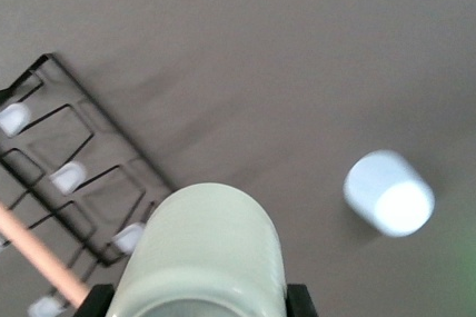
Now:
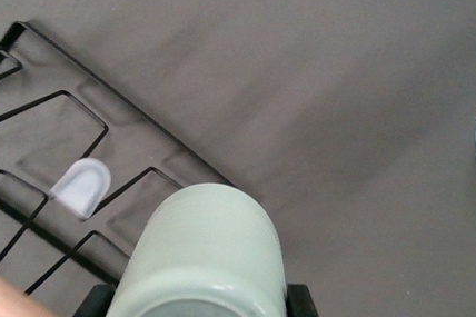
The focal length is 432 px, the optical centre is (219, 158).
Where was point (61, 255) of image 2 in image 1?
[48, 212]
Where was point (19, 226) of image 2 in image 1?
[24, 189]
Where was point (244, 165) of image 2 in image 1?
[183, 174]
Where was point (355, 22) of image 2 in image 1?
[273, 92]
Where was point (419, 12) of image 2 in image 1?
[318, 93]
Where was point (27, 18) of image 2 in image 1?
[52, 50]
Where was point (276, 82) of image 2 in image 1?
[213, 123]
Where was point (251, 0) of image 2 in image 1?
[205, 66]
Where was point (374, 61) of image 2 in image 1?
[282, 120]
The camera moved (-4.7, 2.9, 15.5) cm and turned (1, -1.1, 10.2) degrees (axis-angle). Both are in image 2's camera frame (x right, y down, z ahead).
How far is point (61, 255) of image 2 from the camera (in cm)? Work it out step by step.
Same point in image 1: (48, 212)
Lens distortion: small
Corrected for the turn = (48, 212) rotated by (-1, 1.1, -10.2) degrees = (70, 248)
Disparity in x = 70 − 61 = 9 px, too small to triangulate
Estimated depth ≈ 35.9 cm
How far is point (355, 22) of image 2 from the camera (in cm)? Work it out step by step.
Same point in image 1: (273, 92)
Lens distortion: small
Corrected for the turn = (273, 92) rotated by (-1, 1.1, -10.2) degrees = (269, 90)
Disparity in x = 269 − 355 = -86 px
Pixels from centre = 269 − 219 = 50 px
Depth = (focal length × move right − pixels from centre × move ahead) / disparity = (432 × (-4.7) − 50 × 15.5) / (-86) = (-2030.4 − 775) / (-86) = -2805.4 / (-86) = 32.6 cm
